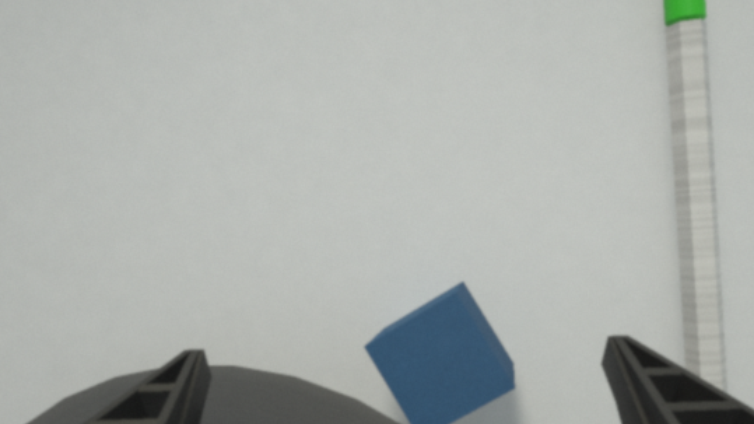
fingertip approach distance the pencil at pixel (694, 167) (cm): 3.1
the pencil at pixel (694, 167) side relative to gripper (left/right): right
the point at (251, 245) side relative to gripper (left/right): left
jaw tips to the point at (251, 245) forward along the tool axis (cm): 4.4
the block at pixel (442, 361) distance (gripper tips) (cm): 1.2
the point at (346, 129) offset from gripper (L/R) (cm): left 1.2
